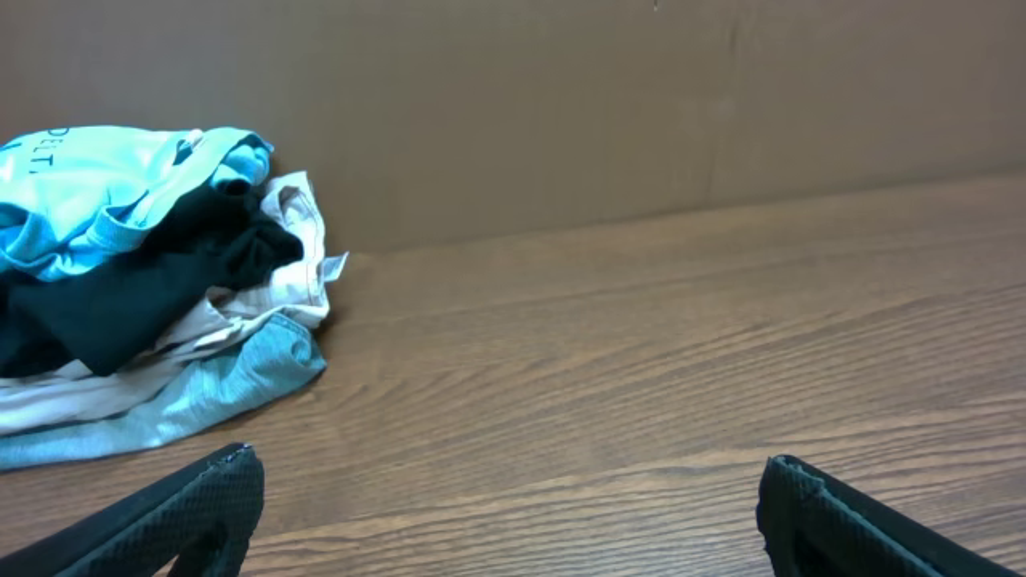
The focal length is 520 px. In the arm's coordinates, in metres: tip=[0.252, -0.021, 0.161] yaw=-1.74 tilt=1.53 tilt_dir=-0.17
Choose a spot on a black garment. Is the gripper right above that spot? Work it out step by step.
Black garment: at (90, 318)
Where the gripper would land: below the picture
Error right in the picture ~ -0.248 m
Error up in the picture ~ 0.186 m
Picture right, in the arm's axes = (cos(yaw), sin(yaw)) = (cos(-1.74), sin(-1.74)) = (-0.168, -0.986)
Picture up, in the arm's axes = (-sin(yaw), cos(yaw)) = (0.986, -0.168)
Move = error right * picture right + error up * picture up = -0.248 * (-0.168, -0.986) + 0.186 * (0.986, -0.168) = (0.225, 0.213) m
Goal = tip + move = (0.252, -0.021) + (0.225, 0.213) = (0.477, 0.192) m
Distance to move = sqrt(0.225**2 + 0.213**2) = 0.310 m
Lined up (within 0.02 m)? 0.310 >= 0.02, so no
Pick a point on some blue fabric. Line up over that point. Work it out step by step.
Blue fabric: at (233, 382)
Where the gripper would land: below the picture
Error right in the picture ~ -0.199 m
Error up in the picture ~ 0.214 m
Picture right, in the arm's axes = (cos(yaw), sin(yaw)) = (cos(-1.74), sin(-1.74)) = (-0.168, -0.986)
Picture up, in the arm's axes = (-sin(yaw), cos(yaw)) = (0.986, -0.168)
Move = error right * picture right + error up * picture up = -0.199 * (-0.168, -0.986) + 0.214 * (0.986, -0.168) = (0.244, 0.160) m
Goal = tip + move = (0.252, -0.021) + (0.244, 0.160) = (0.496, 0.139) m
Distance to move = sqrt(0.244**2 + 0.160**2) = 0.292 m
Lined up before moving (within 0.02 m)? 0.292 >= 0.02, so no
